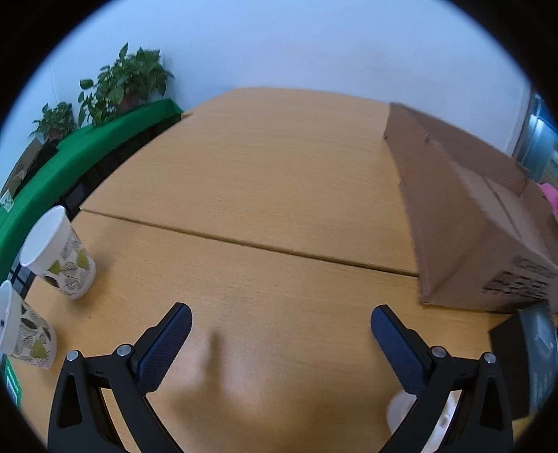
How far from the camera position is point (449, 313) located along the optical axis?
0.12m

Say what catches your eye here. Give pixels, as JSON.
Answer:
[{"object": "box", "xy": [471, 216]}, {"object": "green-covered bench", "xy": [87, 150]}]

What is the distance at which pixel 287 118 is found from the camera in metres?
0.38

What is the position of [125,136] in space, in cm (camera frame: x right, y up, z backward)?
(-61.2, 41.5, -61.2)

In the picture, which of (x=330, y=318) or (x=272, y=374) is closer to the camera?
(x=272, y=374)

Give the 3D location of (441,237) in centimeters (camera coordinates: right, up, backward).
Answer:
(11.1, 0.2, -11.8)

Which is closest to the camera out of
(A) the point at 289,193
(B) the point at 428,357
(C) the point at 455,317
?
(B) the point at 428,357

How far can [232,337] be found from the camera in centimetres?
11.8

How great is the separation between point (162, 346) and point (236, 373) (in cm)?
5.0

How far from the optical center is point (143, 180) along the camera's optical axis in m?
0.23

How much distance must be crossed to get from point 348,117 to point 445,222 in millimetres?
407

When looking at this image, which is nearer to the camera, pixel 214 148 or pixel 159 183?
pixel 159 183

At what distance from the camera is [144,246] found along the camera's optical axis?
16.2 centimetres

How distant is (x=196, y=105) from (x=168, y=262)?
947 mm

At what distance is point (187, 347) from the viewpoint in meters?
0.11

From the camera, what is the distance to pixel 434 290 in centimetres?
11.6

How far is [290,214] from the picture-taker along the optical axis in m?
0.19

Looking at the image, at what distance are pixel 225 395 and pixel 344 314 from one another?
0.09 m
